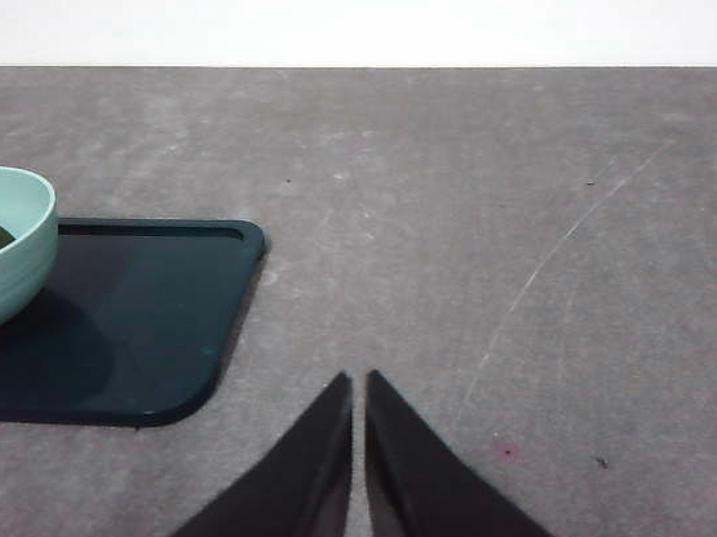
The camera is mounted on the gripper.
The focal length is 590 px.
more remote of the surface at (15,162) and the surface at (177,335): The surface at (15,162)
closer to camera (the surface at (103,359) vs the surface at (448,272)): The surface at (103,359)
depth at the surface at (564,89): 24 inches
camera-to-surface at (299,248) distance: 15 inches
the surface at (115,244) observed depth: 15 inches
